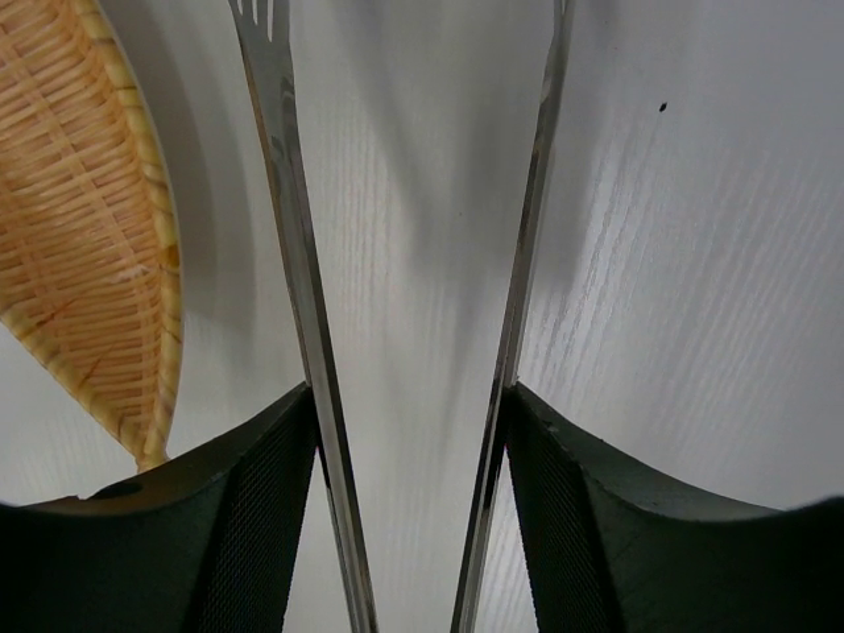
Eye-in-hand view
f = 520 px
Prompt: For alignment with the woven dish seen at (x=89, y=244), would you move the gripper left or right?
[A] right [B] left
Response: B

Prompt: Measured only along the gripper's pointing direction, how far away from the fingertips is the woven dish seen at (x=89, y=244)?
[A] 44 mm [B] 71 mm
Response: B

